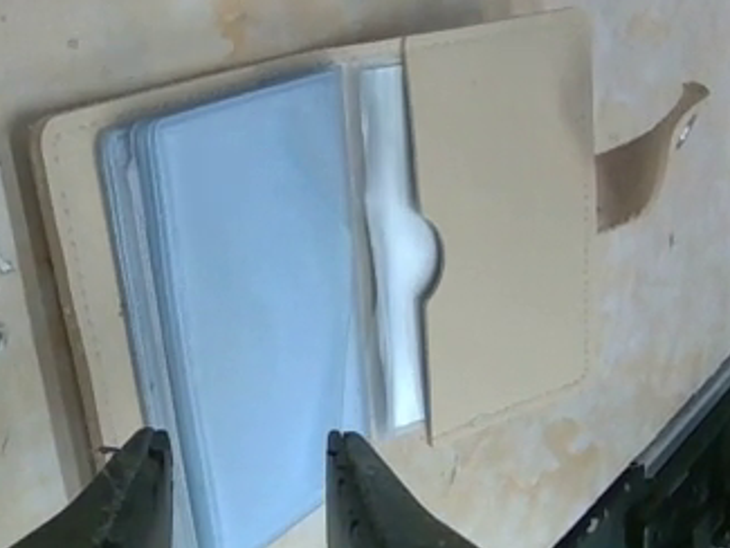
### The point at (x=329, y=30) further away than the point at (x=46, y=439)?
yes

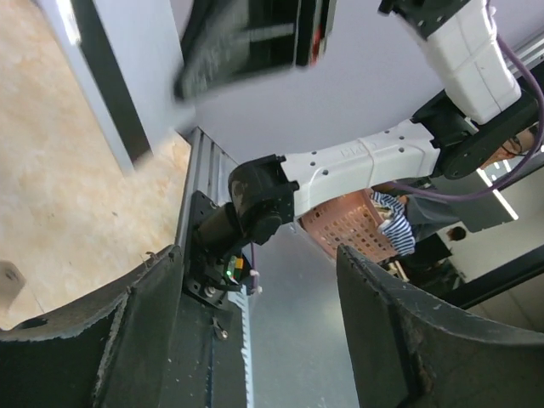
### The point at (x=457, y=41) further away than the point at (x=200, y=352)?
no

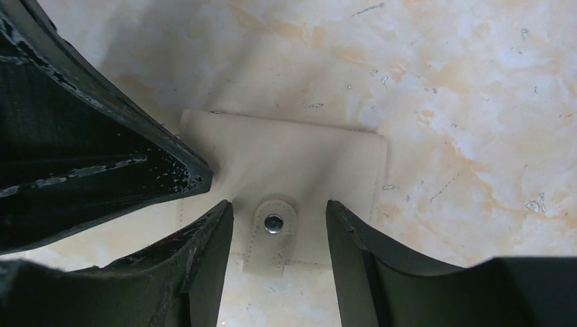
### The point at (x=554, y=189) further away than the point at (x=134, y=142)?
yes

